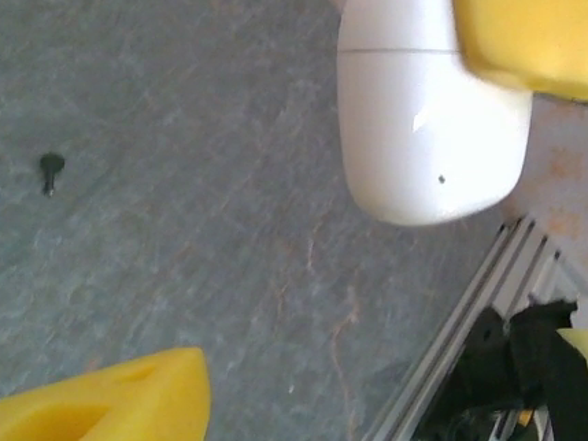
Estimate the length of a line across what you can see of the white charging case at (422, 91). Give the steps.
Physical size ≈ 2.6 cm
Edge pixels: (339, 97), (499, 87)
Size in the image = √((499 - 339)² + (97 - 87)²) = 160 px
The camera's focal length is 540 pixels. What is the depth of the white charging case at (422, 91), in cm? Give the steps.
Distance = focal length × physical size / size in the image = 540 × 2.6 / 160 = 8.8 cm
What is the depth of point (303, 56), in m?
0.68
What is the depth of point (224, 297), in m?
0.45
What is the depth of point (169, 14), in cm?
57.0
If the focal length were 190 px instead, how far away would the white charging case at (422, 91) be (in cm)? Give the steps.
Distance = focal length × physical size / size in the image = 190 × 2.6 / 160 = 3.1 cm
